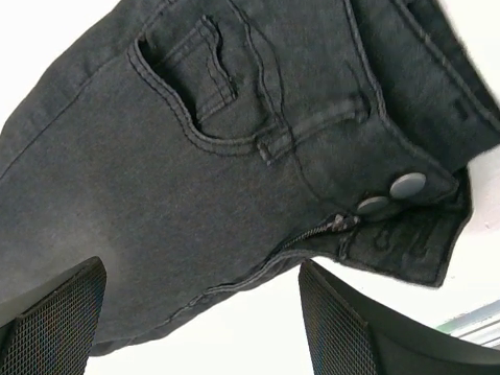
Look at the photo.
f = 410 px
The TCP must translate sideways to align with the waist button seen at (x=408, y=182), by 10.9 centimeters right.
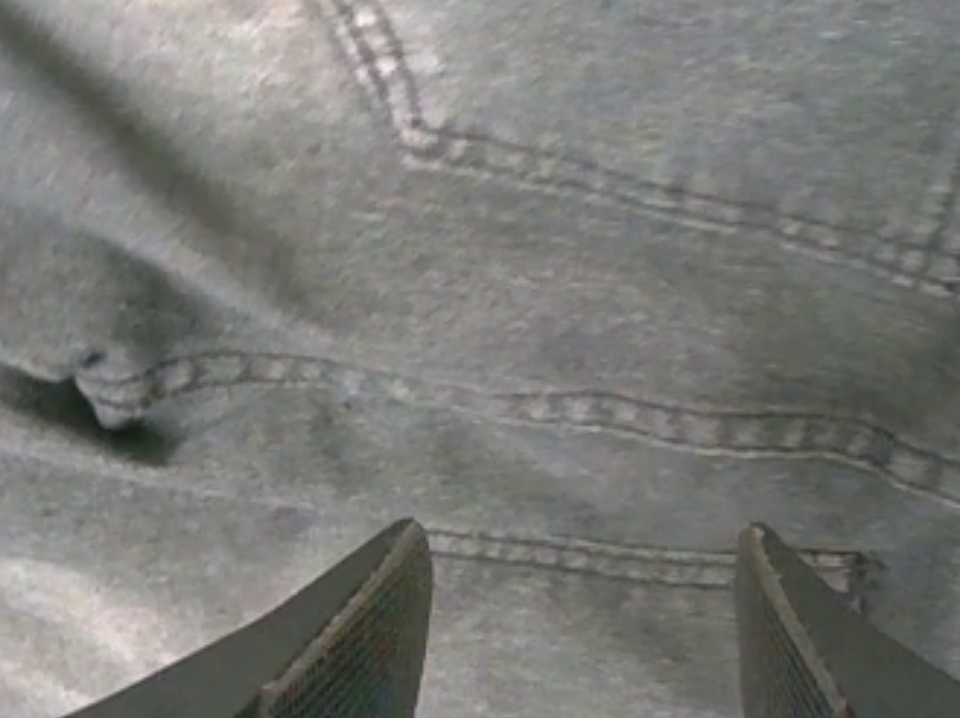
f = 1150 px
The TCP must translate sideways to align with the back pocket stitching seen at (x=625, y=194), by 0.6 centimeters right.
